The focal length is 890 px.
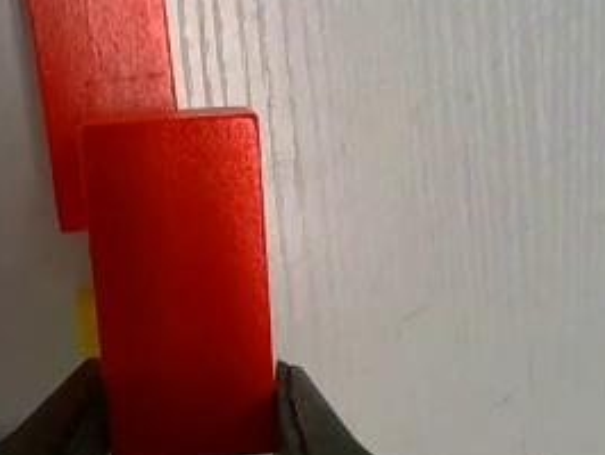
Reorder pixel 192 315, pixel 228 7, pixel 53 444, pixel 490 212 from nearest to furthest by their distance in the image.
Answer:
pixel 53 444, pixel 192 315, pixel 228 7, pixel 490 212

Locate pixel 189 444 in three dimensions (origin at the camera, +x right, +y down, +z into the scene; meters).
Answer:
(-0.017, 0.032, 0.128)

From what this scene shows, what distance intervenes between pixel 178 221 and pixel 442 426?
12.1cm

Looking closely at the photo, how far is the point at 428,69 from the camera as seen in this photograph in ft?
0.68

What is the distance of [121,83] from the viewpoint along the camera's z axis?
0.544 feet

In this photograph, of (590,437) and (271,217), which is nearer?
(271,217)

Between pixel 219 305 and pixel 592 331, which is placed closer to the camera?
pixel 219 305

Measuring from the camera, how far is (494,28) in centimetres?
20.9

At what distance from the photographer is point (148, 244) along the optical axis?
12.2 cm

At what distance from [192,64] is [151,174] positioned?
7.7 cm

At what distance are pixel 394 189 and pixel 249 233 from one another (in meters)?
0.09

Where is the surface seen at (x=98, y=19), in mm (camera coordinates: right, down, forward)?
(-37, -38, 163)

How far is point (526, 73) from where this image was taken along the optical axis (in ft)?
0.70

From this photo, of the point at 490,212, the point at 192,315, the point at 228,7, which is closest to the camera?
the point at 192,315

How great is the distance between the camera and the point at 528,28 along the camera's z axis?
0.21m

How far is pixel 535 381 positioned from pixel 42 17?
14.5cm

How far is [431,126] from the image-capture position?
20.8 cm

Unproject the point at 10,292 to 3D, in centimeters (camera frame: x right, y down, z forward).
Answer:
(-6.4, 1.4, 18.9)

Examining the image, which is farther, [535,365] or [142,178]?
[535,365]

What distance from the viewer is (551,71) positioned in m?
0.21

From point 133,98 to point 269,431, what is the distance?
7.1 cm

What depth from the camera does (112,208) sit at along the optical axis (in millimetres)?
121

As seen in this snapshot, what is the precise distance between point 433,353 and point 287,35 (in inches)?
3.25
